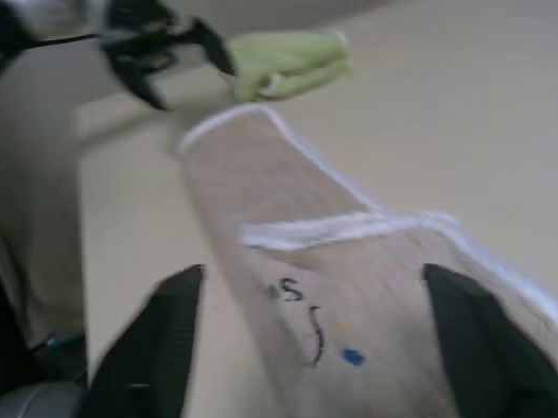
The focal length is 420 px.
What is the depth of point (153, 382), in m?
0.09
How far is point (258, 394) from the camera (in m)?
0.21
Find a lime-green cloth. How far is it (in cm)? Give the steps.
Pixel: (279, 64)
Edge pixels: (287, 32), (294, 95)
Size in the image = √((294 - 287)² + (95 - 32)²) = 63 px
Actual size ≈ 7.7 cm
Depth = focal length × actual size / size in the image = 420 × 7.7 / 63 = 51.3 cm
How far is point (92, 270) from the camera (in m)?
0.33
